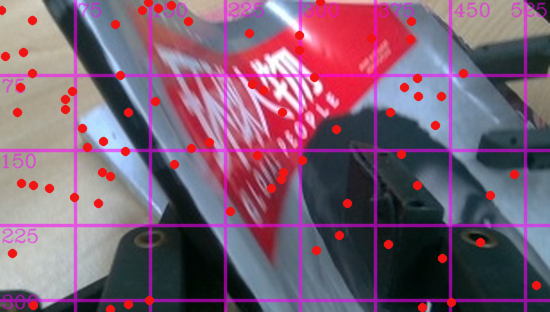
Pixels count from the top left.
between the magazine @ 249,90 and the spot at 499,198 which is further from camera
the spot at 499,198
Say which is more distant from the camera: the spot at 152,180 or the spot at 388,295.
the spot at 152,180
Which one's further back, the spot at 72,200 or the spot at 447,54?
the spot at 447,54
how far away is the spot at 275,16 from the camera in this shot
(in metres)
0.18 meters
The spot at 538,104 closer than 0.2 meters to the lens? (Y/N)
N
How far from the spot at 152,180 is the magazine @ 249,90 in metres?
0.05 meters
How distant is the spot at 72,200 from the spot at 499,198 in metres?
0.19 meters
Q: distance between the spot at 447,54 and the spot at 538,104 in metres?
0.15 meters
